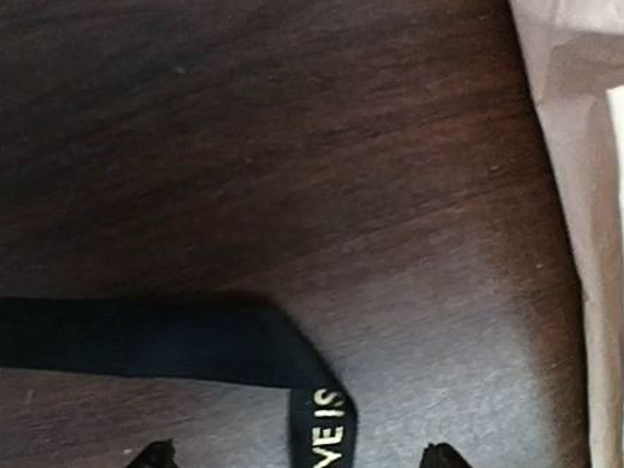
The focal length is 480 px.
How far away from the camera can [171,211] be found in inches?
5.83

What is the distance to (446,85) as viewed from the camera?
166 millimetres

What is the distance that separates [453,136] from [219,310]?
0.103 metres

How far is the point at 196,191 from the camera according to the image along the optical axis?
150mm

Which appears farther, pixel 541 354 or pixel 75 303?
pixel 541 354

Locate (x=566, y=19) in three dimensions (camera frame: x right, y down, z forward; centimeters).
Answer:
(9.1, -7.5, 14.0)

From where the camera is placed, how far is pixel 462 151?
0.167m

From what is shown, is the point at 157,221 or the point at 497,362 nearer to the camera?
the point at 157,221

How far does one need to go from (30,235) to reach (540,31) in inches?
7.66

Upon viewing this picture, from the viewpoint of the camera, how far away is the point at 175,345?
0.489 ft

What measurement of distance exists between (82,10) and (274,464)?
0.174 m

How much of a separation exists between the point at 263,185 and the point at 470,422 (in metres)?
0.121

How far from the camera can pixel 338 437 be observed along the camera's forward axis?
15.9cm

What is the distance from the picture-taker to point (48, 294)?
140 millimetres

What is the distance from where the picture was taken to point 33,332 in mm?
139

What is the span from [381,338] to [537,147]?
0.097 m

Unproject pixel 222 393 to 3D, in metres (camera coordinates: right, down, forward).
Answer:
(-0.030, 0.054, 0.153)

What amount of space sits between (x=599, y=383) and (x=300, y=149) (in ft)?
0.520

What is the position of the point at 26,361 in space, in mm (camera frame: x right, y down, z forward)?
(-98, 44, 139)

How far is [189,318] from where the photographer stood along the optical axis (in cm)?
15.0

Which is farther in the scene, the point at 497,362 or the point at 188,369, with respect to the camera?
the point at 497,362
